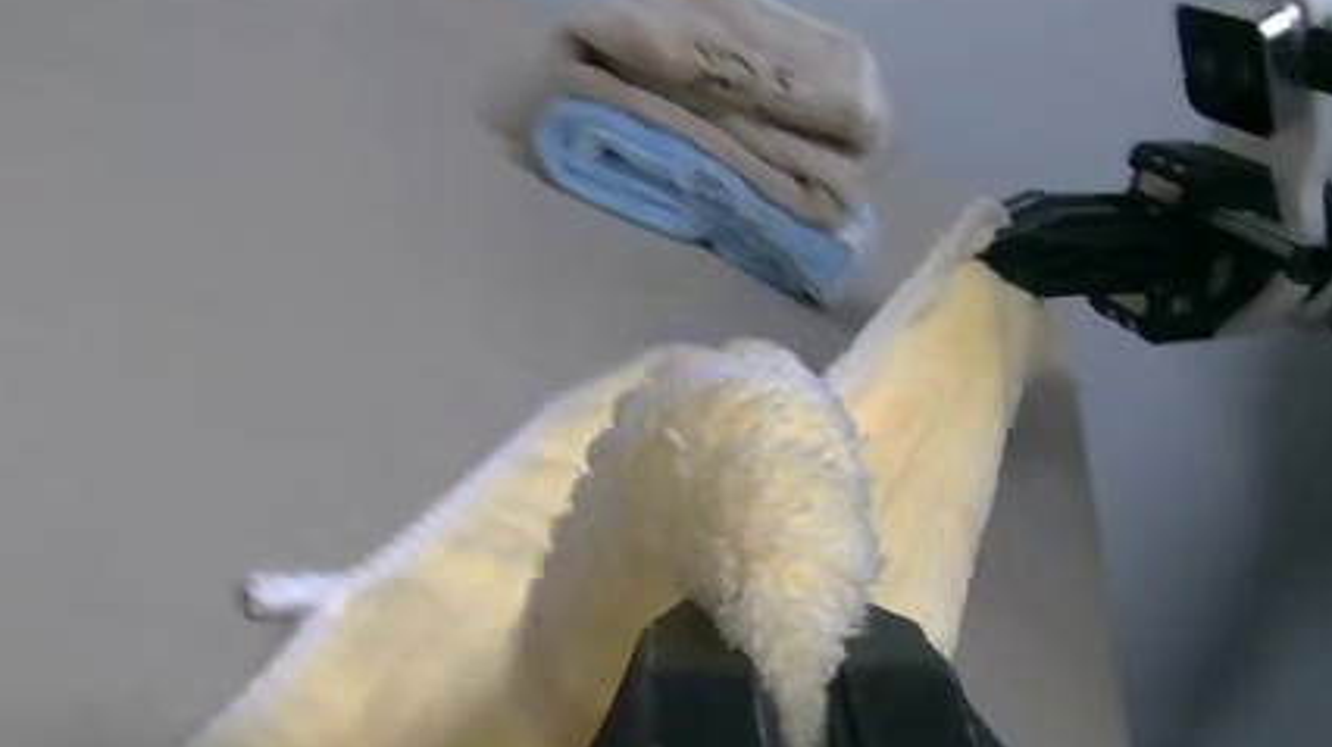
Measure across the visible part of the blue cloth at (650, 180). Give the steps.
Actual size: about 15.9 cm
Edge pixels: (533, 134), (859, 262)
Size in the image = sqrt((859 - 533)^2 + (262 - 134)^2) = 350 px
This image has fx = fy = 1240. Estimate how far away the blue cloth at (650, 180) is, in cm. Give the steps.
Depth = focal length * actual size / size in the image = 1240 * 15.9 / 350 = 56.3 cm
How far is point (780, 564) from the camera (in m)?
0.082
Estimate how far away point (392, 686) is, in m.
0.254
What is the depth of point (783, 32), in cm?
59.3
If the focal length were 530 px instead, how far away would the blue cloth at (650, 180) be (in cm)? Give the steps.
Depth = focal length * actual size / size in the image = 530 * 15.9 / 350 = 24.1 cm
